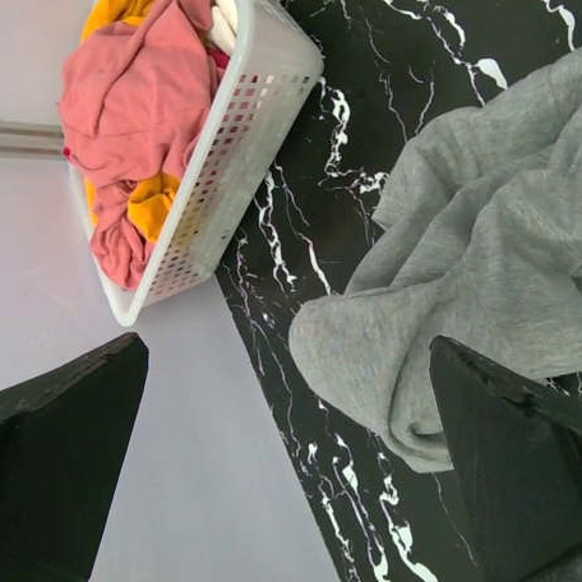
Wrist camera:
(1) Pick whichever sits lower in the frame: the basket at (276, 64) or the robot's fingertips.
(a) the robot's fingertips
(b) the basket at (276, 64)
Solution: a
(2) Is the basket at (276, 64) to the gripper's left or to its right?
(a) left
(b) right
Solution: a
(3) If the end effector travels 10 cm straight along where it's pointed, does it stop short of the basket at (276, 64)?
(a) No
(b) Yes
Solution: b
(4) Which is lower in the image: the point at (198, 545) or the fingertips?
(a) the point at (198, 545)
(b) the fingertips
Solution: a
